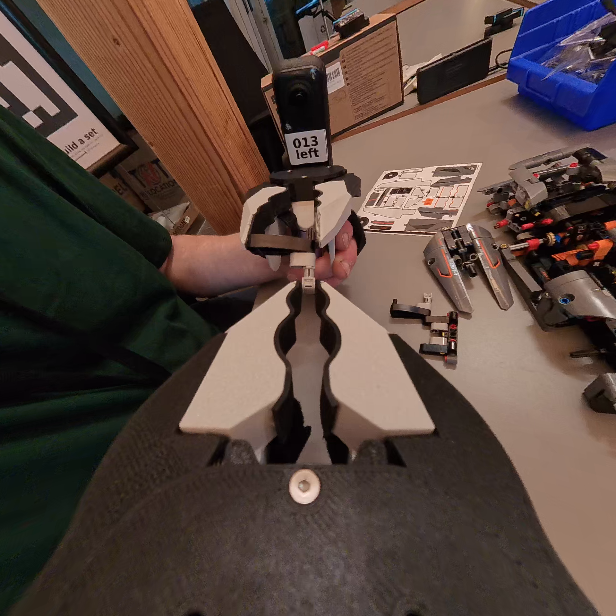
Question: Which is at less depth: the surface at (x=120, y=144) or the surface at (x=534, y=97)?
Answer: The surface at (x=534, y=97).

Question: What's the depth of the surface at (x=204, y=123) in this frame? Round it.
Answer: 54 cm.

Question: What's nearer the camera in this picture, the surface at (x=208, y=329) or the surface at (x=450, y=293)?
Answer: The surface at (x=450, y=293).

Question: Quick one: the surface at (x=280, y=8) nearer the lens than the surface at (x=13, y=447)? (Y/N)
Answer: N.

